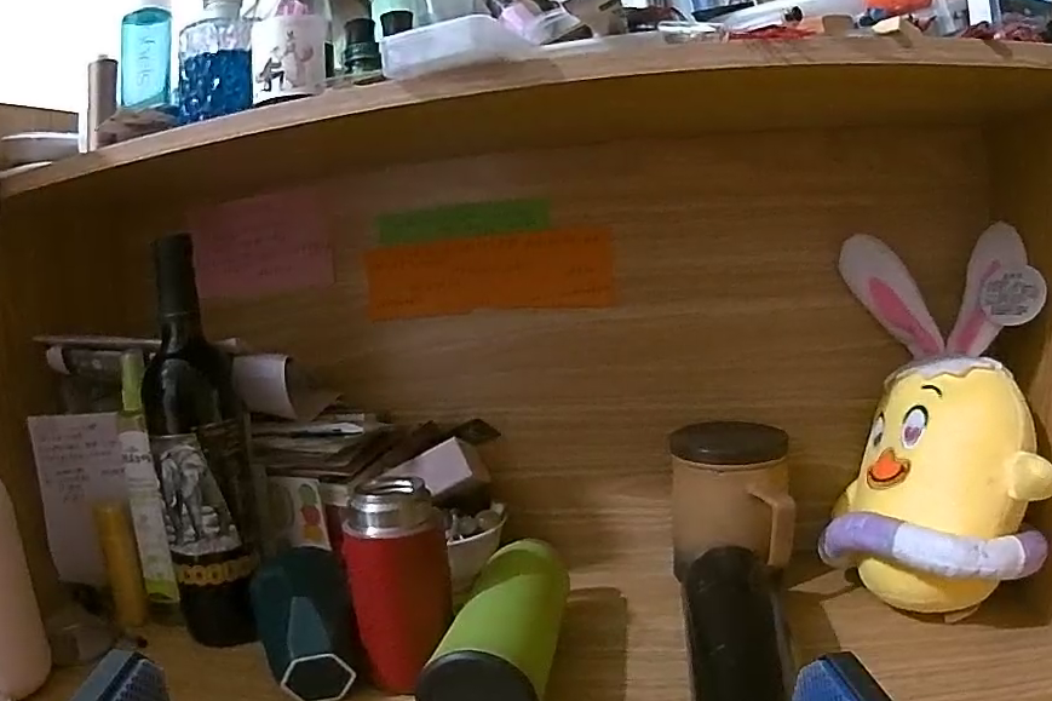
After a horizontal flip of the picture, would the dark teal cup located at [305, 636] sit further to the left or right than the green cup located at [499, 645]?
A: right B: left
A
For a loop over y counting up from 0 in top-left-origin pixel coordinates, which is reached first, the lid or the red flask?
A: the red flask B: the lid
B
If the image is cropped to the columns between its right edge and the lid's center, is the red flask's center inside the crop?
A: yes B: no
B
A person stands in front of the camera, facing it. Which of their hands, right or left, is farther from the lid?
A: left B: right
B
Suppose the dark teal cup located at [305, 636] and the green cup located at [499, 645] swapped positions. From the camera's view, which side of the green cup located at [499, 645] would the dark teal cup located at [305, 636] sit on, left or right?
A: right B: left
A
